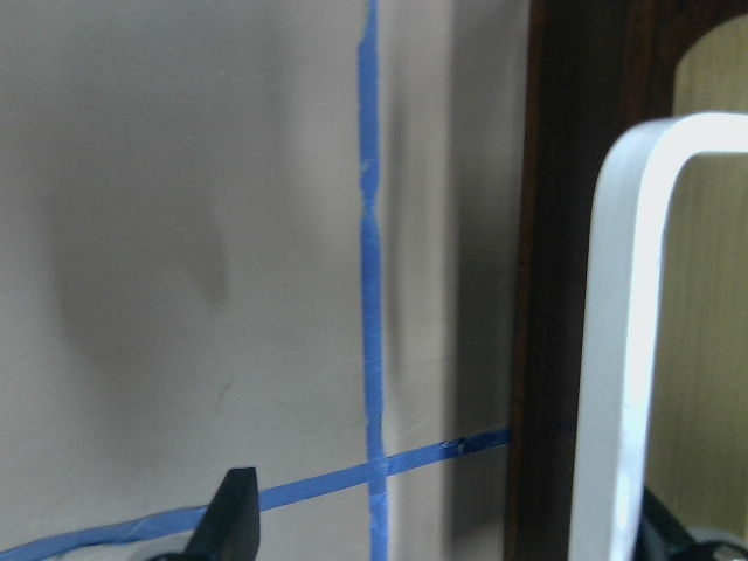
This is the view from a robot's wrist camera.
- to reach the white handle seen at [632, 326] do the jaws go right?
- Yes.
